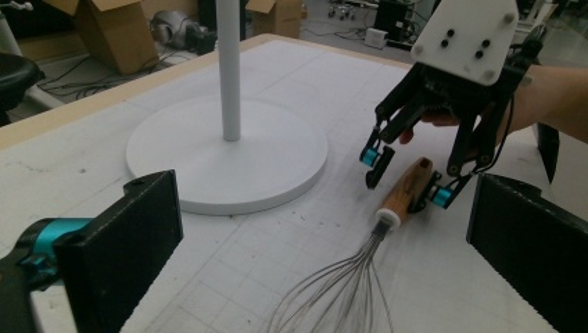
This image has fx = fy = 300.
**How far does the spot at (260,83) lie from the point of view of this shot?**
0.476 metres

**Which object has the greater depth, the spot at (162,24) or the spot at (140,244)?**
the spot at (162,24)

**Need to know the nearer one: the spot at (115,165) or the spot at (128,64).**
the spot at (115,165)

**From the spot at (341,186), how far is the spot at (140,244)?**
0.237 metres

